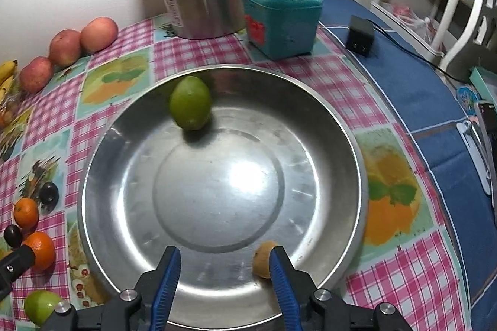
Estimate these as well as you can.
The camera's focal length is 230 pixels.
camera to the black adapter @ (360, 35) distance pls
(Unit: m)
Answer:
0.213 m
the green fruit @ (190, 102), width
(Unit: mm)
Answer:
41 mm
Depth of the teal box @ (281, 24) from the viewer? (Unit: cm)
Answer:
19.2 cm
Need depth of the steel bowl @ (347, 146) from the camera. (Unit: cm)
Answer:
15.9 cm
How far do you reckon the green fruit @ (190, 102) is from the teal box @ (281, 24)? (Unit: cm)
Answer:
14.0 cm
